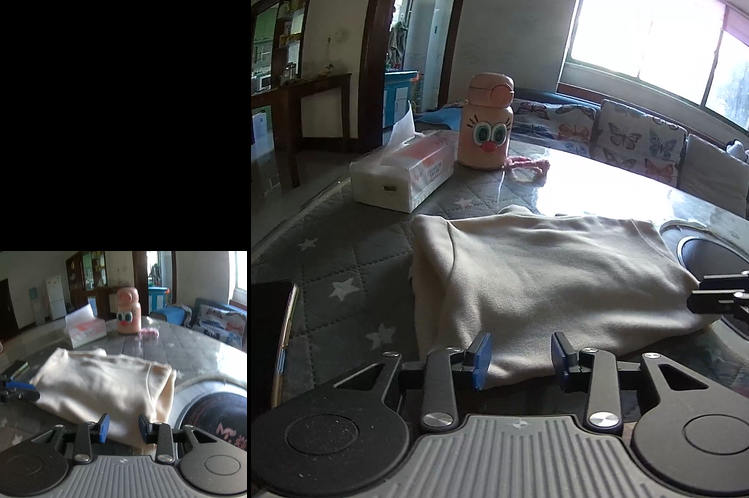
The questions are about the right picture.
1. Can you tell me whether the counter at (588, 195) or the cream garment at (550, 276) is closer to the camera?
The cream garment.
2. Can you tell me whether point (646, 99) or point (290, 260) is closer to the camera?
Point (290, 260).
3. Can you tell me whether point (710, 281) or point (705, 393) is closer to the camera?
Point (705, 393).
